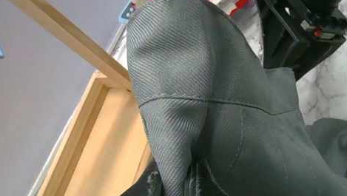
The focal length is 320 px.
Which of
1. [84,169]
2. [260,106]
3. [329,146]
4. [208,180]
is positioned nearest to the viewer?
[208,180]

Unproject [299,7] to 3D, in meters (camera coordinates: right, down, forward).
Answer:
(0.128, -0.092, 0.324)

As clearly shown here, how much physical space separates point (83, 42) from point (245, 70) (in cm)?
43.6

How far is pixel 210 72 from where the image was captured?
0.381 feet

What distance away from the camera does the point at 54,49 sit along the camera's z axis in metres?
0.75

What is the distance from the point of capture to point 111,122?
68.9cm

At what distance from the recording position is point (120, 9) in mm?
880

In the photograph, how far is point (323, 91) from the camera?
0.48 meters

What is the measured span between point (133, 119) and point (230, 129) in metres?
0.53

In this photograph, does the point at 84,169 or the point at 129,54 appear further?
the point at 84,169

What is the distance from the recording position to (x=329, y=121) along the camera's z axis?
1.410 feet

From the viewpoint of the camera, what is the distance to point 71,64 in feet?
2.57

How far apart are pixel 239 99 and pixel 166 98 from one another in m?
0.05

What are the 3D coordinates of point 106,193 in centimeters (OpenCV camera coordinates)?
(-12.6, 18.0, 60.0)

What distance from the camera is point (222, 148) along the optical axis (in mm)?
136

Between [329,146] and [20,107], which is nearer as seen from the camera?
[329,146]

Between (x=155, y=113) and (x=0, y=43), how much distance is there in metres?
0.65
